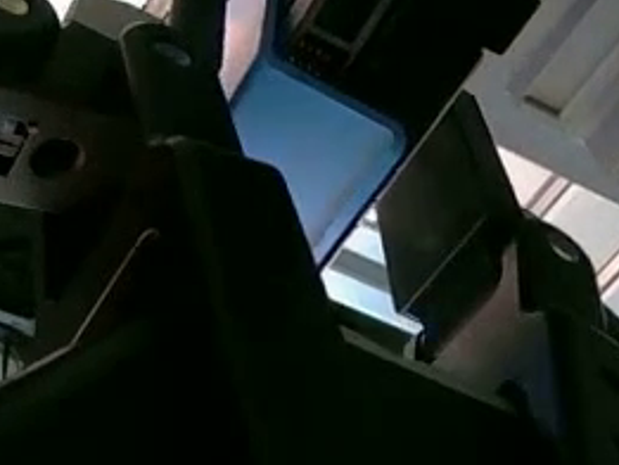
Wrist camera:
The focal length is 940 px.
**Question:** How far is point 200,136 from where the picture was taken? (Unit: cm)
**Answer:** The camera is 10.1 cm from point 200,136.

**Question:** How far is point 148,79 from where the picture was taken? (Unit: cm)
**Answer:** The camera is 10.5 cm from point 148,79.

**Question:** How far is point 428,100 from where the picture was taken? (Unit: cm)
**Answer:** The camera is 12.0 cm from point 428,100.

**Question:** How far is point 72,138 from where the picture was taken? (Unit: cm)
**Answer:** The camera is 10.3 cm from point 72,138.

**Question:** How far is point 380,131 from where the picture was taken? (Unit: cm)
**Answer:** The camera is 11.9 cm from point 380,131.

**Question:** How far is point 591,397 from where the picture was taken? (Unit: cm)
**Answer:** The camera is 9.3 cm from point 591,397.

